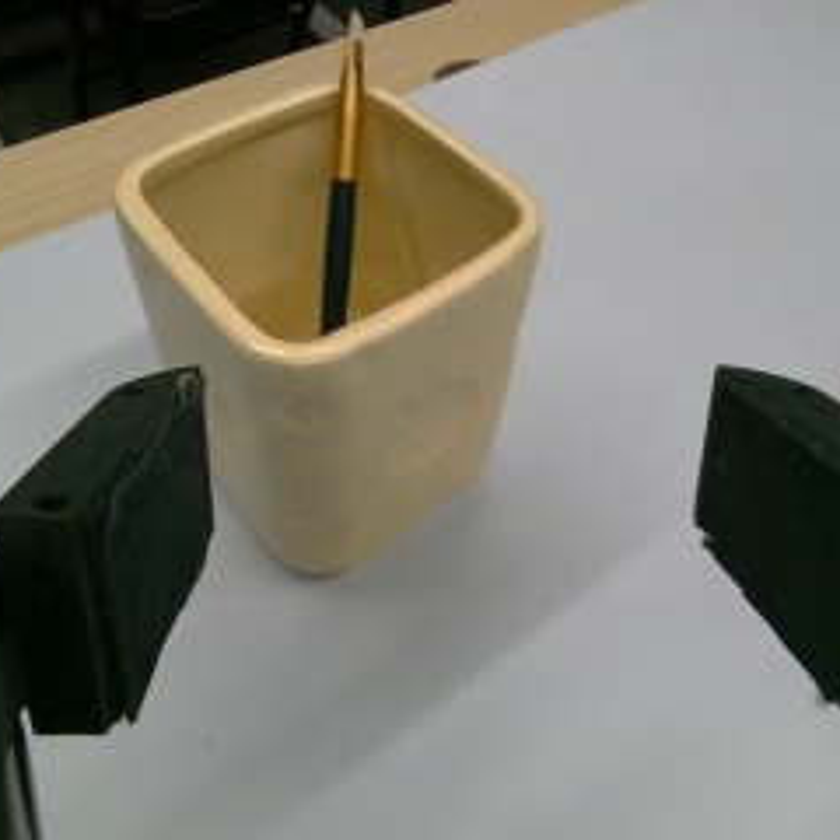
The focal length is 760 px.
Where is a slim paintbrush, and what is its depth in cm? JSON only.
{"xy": [351, 96], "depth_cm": 20.4}
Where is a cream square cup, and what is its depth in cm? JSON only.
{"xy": [355, 411], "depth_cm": 16.9}
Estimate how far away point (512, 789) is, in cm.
20.9
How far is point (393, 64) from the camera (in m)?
0.452
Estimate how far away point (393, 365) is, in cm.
16.6
